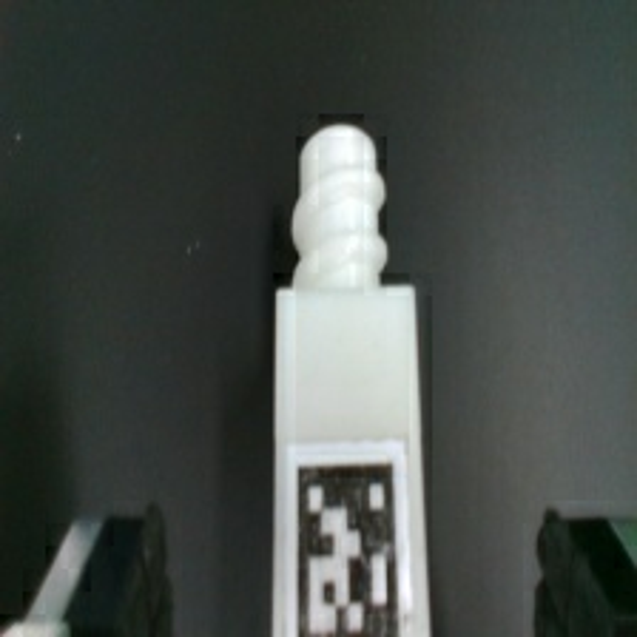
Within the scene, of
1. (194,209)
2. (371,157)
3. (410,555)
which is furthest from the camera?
(194,209)

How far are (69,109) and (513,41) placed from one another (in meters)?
0.140

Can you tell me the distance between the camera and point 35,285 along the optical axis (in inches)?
5.04

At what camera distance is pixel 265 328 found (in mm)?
128

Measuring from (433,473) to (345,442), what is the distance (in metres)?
0.040

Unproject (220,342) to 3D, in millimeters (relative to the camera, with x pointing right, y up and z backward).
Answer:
(-29, -5, -127)

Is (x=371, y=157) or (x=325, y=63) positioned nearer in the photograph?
(x=371, y=157)

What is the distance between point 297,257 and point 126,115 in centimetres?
5.8

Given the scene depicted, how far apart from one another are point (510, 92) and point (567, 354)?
0.049 meters

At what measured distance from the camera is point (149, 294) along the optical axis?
129 mm

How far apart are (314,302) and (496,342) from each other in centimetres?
6.1

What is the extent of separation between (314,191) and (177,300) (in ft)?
0.151

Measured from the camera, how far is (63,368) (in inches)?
4.90

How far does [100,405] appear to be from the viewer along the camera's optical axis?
12.3cm

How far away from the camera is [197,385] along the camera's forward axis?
4.92 inches

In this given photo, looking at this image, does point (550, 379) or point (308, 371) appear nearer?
point (308, 371)

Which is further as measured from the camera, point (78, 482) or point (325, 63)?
point (325, 63)

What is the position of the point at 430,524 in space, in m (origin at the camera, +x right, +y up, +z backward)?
(0.029, -0.032, -0.121)

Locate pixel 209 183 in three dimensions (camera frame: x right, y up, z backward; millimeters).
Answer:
(-34, 22, -135)

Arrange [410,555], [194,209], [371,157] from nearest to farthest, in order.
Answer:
1. [410,555]
2. [371,157]
3. [194,209]

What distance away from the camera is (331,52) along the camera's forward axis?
0.144 meters

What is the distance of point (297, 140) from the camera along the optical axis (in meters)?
0.139

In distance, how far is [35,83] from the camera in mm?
138
